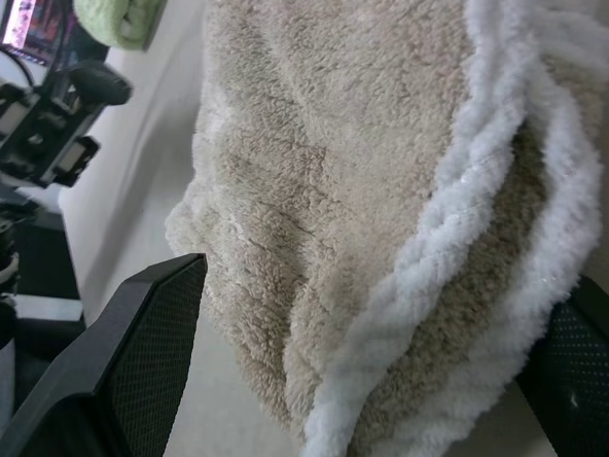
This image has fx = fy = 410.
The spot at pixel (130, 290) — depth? 7.4 cm
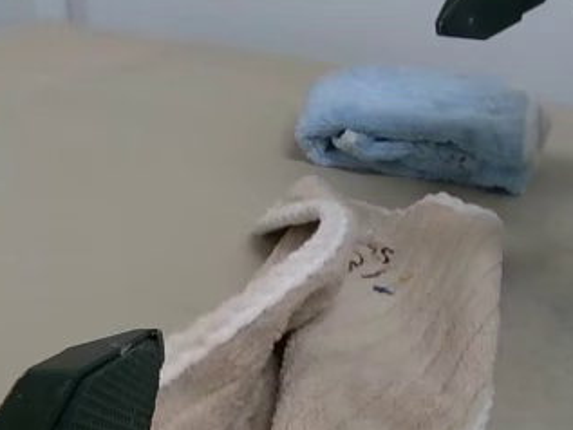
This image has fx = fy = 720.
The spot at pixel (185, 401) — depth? 21.5 cm
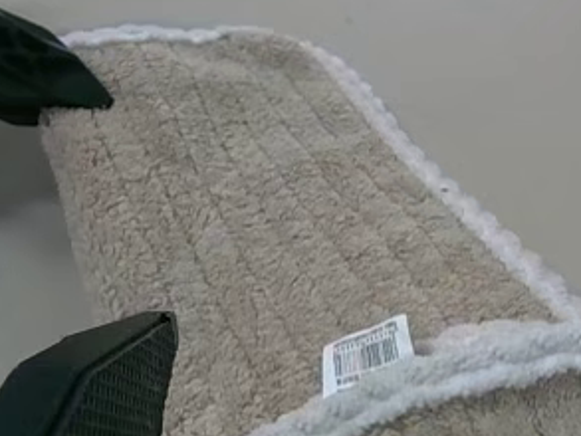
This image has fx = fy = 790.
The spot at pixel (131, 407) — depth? 8.7 cm
